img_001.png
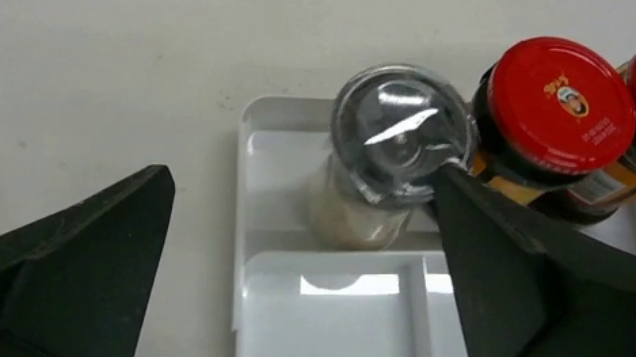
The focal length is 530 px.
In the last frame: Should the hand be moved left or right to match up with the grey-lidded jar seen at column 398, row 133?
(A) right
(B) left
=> A
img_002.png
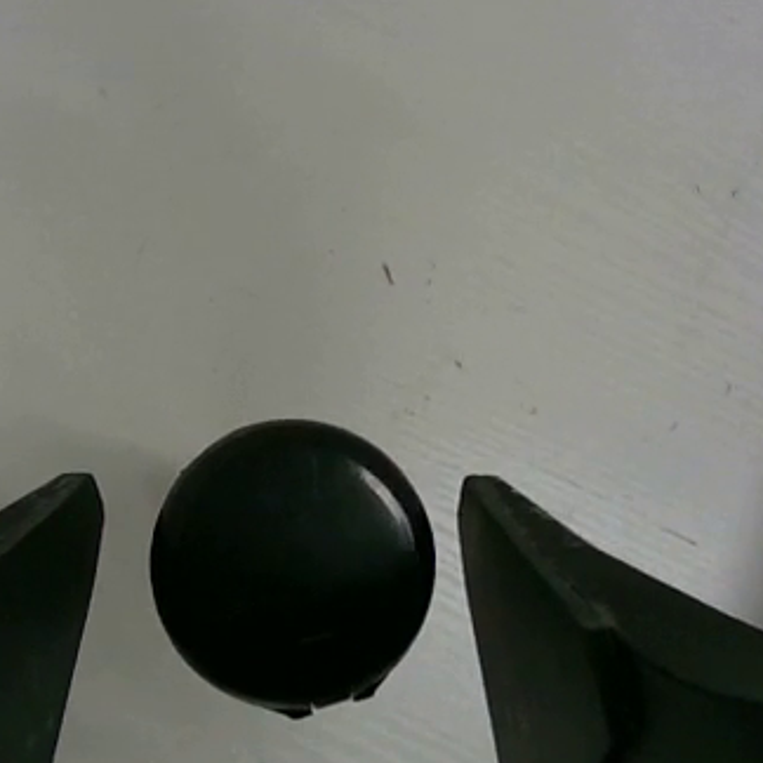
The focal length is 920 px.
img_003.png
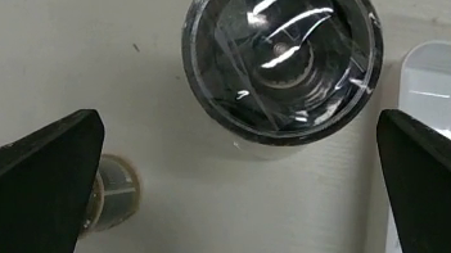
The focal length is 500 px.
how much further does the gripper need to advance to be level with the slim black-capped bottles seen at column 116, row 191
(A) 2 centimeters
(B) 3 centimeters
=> A
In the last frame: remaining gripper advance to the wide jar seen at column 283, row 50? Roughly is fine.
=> 2 centimeters
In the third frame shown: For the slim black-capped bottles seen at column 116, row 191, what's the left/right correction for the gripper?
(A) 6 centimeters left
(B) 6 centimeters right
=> A
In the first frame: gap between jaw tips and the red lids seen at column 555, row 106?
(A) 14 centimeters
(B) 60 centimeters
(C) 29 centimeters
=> A
